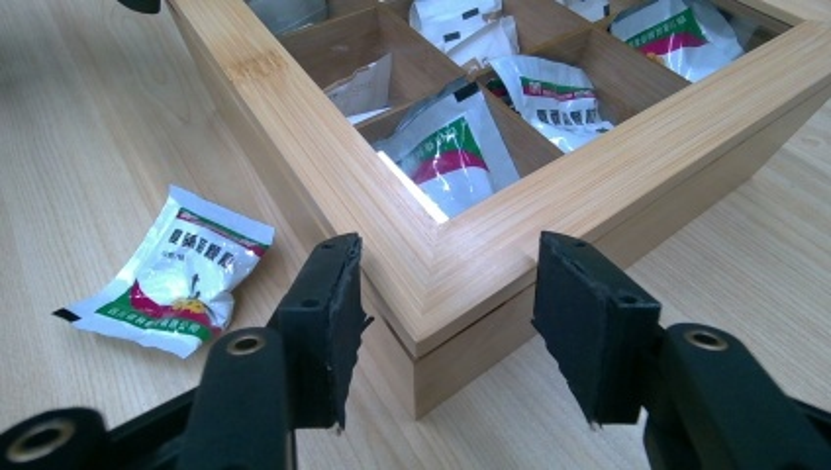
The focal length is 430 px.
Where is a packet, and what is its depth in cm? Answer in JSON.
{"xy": [163, 308], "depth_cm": 18.6}
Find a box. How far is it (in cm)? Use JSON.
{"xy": [618, 192], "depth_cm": 11.9}
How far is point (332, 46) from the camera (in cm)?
19.9
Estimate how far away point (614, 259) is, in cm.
17.0
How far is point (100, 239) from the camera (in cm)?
21.6
